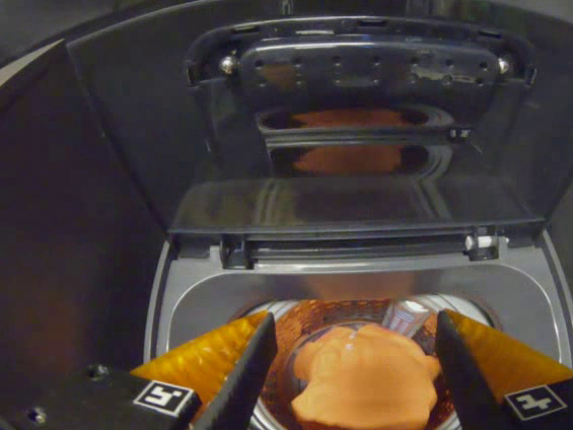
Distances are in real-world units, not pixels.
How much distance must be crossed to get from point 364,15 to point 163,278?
0.301m

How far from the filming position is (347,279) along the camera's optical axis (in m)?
0.270

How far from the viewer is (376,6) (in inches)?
4.72

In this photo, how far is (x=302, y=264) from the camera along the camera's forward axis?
27.5cm

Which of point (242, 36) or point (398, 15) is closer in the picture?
point (398, 15)

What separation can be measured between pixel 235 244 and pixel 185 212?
5.6cm

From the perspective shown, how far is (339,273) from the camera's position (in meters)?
0.265

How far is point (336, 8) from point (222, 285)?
10.59 inches

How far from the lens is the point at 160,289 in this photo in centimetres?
30.1

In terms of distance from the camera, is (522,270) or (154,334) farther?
(154,334)

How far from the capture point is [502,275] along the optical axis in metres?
0.245

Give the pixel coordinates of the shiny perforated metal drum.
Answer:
[327,320]

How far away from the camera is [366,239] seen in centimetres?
26.8

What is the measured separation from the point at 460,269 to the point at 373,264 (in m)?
0.078

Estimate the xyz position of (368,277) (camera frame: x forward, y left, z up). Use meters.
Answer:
(0.265, -0.067, -0.061)

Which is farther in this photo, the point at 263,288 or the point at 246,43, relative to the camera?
the point at 263,288

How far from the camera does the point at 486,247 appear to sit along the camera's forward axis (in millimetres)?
247

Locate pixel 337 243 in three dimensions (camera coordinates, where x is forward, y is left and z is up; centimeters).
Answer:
(27.4, -4.2, -2.8)
